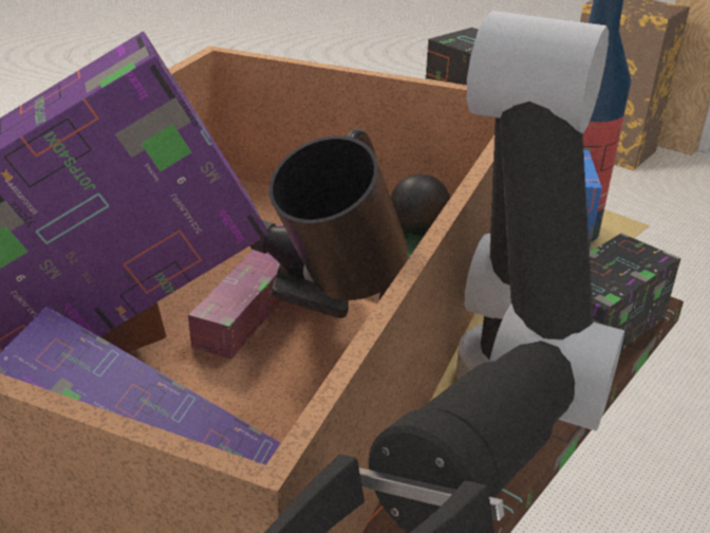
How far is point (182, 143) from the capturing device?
23.15 inches

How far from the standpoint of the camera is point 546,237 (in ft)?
1.765

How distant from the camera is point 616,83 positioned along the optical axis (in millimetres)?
865

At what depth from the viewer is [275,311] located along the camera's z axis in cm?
83.5

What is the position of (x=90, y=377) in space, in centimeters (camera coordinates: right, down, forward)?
(-17.7, 7.4, 55.2)

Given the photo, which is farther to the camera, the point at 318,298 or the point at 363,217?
the point at 318,298

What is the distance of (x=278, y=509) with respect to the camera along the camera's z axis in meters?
0.427

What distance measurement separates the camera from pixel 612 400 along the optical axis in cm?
77.1

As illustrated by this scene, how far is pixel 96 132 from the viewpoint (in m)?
0.563

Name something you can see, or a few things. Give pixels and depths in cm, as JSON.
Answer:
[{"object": "box", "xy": [75, 202], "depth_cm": 58.3}, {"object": "mug", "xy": [348, 238], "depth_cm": 63.0}, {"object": "ball", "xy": [418, 202], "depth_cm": 87.4}]

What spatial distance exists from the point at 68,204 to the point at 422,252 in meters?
0.257

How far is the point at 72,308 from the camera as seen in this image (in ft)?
2.048

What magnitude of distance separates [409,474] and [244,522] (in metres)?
0.092

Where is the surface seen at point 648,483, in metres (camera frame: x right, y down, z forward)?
(0.609, 0.451, 1.753)

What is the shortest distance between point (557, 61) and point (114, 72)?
29.1 centimetres

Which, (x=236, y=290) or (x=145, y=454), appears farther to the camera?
(x=236, y=290)

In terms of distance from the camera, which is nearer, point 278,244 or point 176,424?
point 176,424

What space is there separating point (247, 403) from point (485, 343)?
21.3 centimetres
